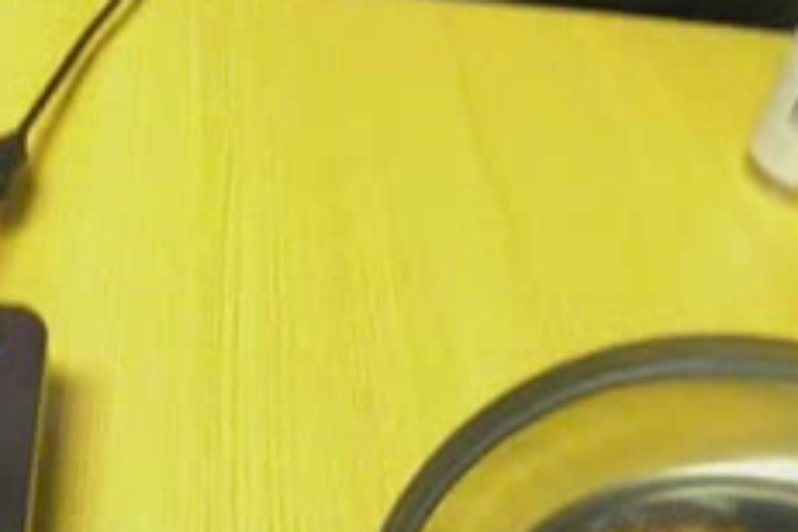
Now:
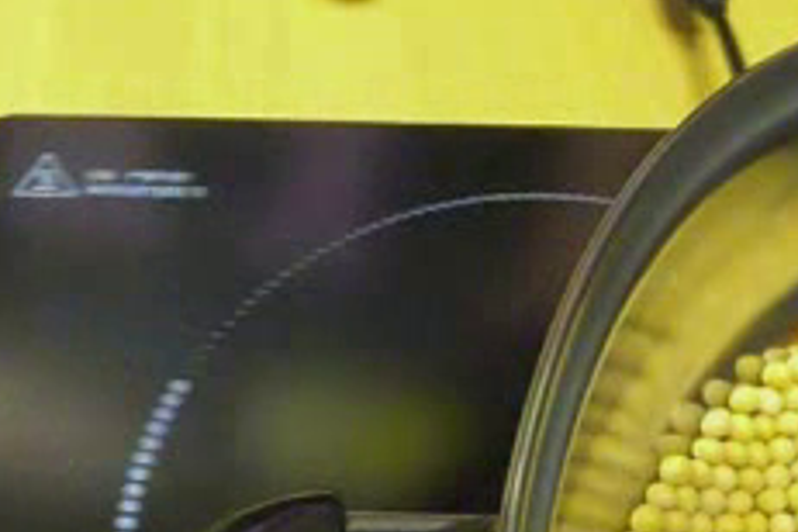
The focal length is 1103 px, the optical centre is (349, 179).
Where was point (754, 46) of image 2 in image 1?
[57, 233]
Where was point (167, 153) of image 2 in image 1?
out of view
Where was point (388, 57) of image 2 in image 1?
out of view
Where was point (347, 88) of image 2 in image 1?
out of view
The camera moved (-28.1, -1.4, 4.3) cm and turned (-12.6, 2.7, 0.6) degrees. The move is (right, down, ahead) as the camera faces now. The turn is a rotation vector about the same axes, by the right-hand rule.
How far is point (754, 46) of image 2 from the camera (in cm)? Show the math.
Match in image 1: (57, 233)
Lens distortion: too large to triangulate
Depth by eye: about 37.3 cm
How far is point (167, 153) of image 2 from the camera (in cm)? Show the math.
Match in image 1: out of view, so can't triangulate
Depth by eye: about 23.5 cm
